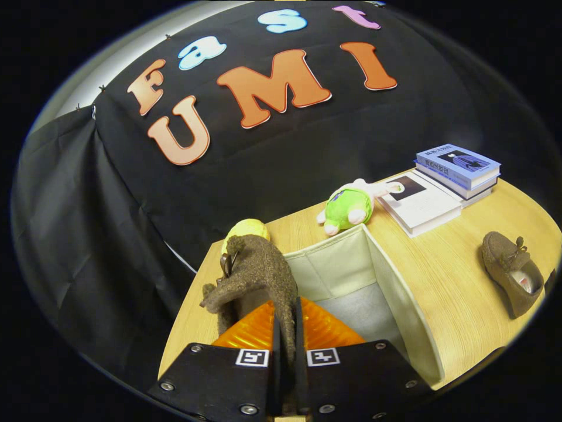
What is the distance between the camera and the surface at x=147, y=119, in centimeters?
62.8

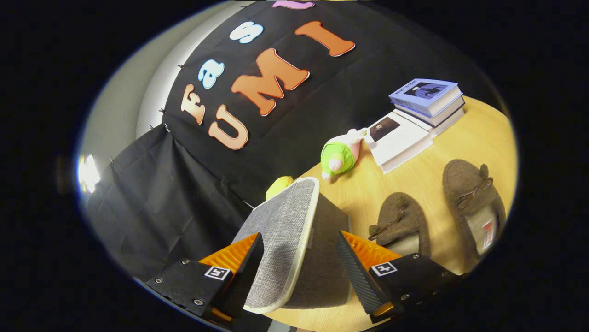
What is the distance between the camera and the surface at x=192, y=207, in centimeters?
88.7

